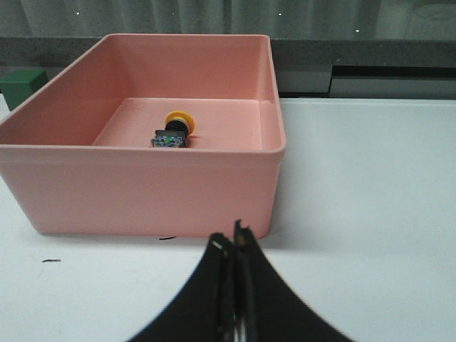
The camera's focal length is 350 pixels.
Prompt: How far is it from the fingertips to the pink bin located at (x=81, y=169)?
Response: Looks like 20.2 centimeters.

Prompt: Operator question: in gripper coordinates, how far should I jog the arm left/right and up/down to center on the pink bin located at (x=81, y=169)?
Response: Go 11.8 centimeters to the left and 3.2 centimeters down.

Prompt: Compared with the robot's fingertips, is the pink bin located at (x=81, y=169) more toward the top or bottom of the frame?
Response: The pink bin located at (x=81, y=169) is closer to the top edge than the robot's fingertips.

